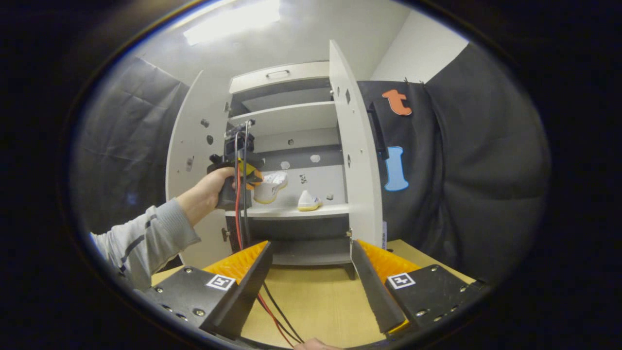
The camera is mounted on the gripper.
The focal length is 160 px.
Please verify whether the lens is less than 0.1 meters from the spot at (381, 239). no
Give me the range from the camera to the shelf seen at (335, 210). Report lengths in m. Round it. approx. 0.50 meters
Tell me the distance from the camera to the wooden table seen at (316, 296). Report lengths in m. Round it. approx. 0.38 meters
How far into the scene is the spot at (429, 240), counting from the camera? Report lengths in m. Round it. approx. 0.84 meters
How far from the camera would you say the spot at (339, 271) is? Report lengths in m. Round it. approx. 0.55 meters
